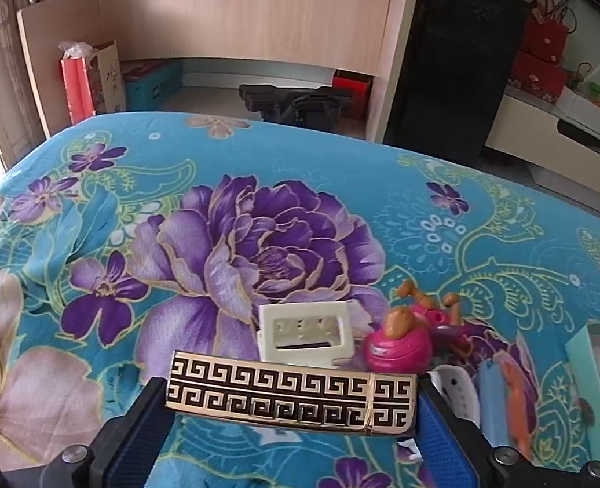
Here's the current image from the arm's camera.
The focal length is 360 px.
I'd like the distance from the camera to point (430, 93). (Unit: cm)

110.1 centimetres.

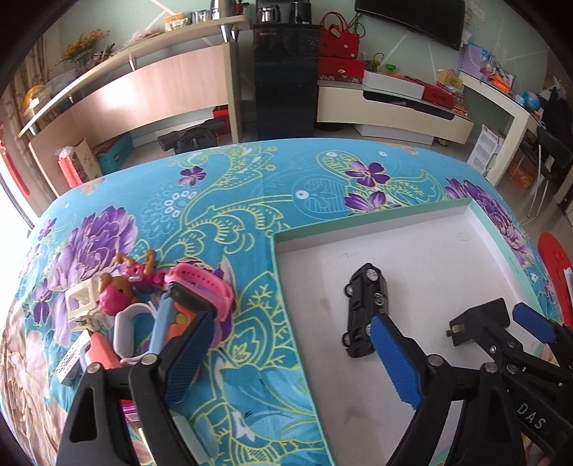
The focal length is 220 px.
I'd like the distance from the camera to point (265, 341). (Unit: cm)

16.7 centimetres.

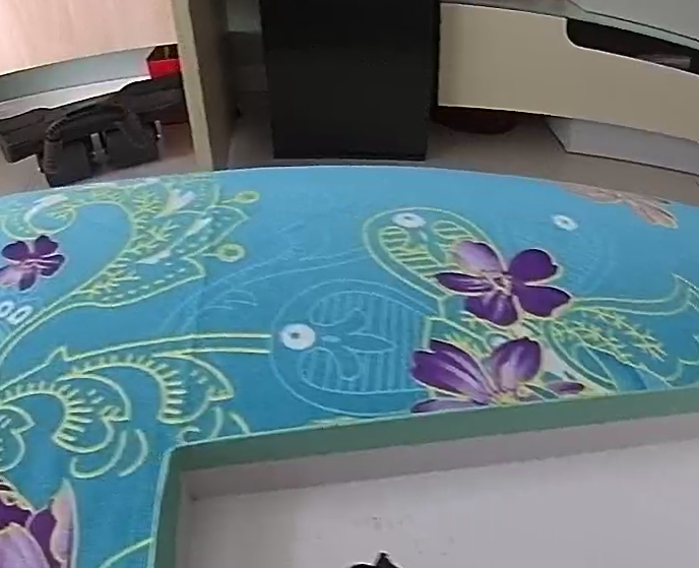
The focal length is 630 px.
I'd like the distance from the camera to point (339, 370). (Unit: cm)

26.1 centimetres.

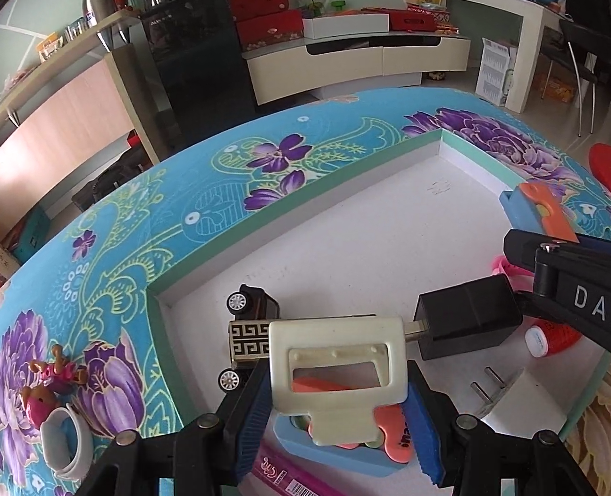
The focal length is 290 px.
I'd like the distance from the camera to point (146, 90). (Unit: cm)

100.8 centimetres.

